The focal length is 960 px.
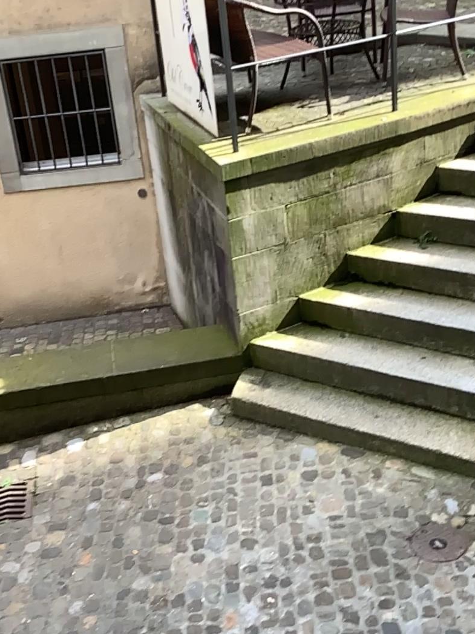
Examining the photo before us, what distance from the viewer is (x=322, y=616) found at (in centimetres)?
409

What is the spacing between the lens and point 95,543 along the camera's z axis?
4.79 m

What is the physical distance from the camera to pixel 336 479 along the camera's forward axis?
4994 mm

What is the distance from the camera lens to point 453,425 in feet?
16.4

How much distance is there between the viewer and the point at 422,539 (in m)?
4.46
